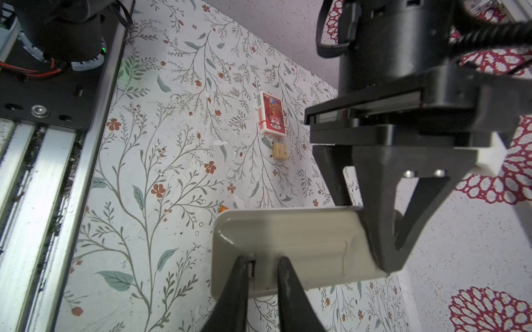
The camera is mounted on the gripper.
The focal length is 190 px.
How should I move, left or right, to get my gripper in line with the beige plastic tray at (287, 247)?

right

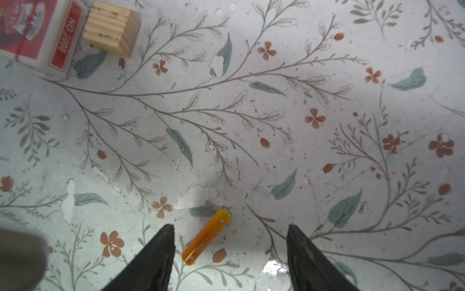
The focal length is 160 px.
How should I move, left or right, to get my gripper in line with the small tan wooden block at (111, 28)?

left

